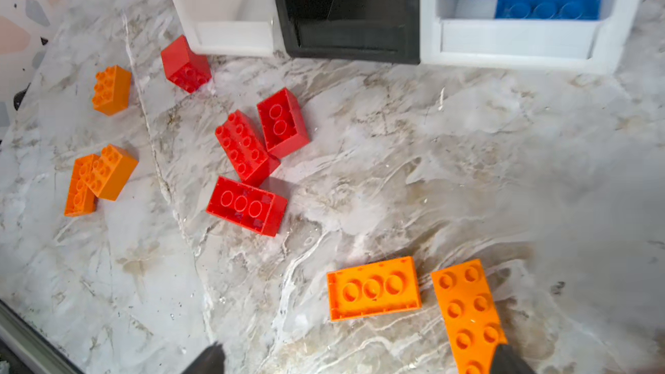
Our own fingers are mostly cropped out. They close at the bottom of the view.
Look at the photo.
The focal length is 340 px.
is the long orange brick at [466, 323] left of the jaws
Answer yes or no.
no
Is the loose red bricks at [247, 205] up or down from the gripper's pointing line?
down
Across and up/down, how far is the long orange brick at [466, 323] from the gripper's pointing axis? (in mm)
66 millimetres to the right; 81 millimetres down
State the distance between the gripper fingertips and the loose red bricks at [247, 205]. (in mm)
211 millimetres
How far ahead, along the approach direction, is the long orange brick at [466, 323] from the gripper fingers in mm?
81 millimetres
